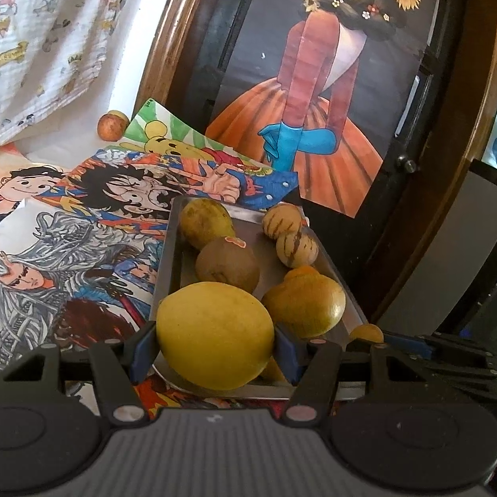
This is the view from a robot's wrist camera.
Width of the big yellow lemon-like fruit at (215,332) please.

approx. 5.3 cm

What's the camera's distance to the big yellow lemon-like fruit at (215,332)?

approx. 12.2 cm

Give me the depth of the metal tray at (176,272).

approx. 26.0 cm

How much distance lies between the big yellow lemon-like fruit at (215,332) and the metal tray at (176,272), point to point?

approx. 14.3 cm

